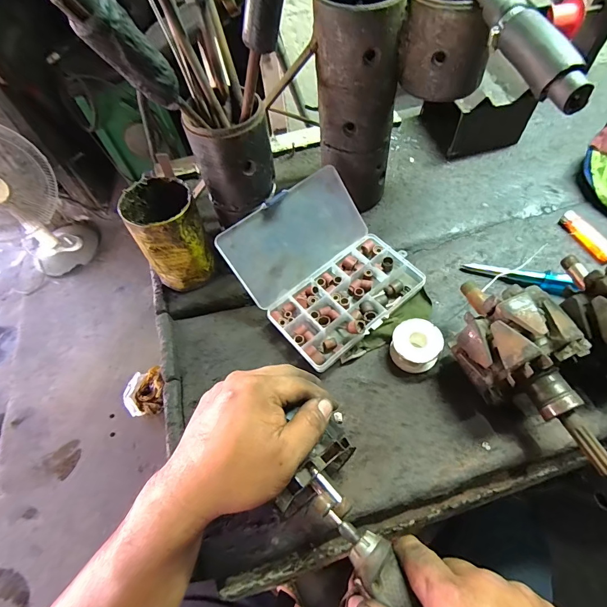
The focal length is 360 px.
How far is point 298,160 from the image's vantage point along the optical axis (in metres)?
0.590

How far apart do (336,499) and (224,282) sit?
29.8 cm

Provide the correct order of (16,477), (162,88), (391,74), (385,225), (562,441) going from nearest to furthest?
(162,88)
(562,441)
(391,74)
(385,225)
(16,477)

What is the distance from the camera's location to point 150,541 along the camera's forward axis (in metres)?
0.240

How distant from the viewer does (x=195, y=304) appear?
459 mm

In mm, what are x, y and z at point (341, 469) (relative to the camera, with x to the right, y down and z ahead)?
(38, 166, 343)

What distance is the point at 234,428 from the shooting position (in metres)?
0.251

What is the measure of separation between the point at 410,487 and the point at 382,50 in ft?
1.387

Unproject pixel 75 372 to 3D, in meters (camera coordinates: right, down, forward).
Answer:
(-0.851, 0.265, 1.371)

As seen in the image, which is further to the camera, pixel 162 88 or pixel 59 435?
pixel 59 435

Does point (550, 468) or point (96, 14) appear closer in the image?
point (96, 14)

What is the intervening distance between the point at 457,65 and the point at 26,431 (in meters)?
1.565

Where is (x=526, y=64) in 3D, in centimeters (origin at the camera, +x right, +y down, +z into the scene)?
(15.9, -16.8, 25.6)

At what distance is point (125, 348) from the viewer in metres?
1.398

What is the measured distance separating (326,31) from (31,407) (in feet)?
4.982

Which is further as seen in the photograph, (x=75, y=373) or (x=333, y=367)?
(x=75, y=373)

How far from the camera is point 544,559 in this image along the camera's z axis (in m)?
0.519

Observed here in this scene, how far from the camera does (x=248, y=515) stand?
1.057ft

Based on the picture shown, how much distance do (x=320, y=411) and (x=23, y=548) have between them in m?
1.310

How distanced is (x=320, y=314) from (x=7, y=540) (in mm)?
1275

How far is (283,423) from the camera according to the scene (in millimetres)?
265

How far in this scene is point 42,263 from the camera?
5.751 ft

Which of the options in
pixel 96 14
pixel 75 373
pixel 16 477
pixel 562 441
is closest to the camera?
pixel 96 14
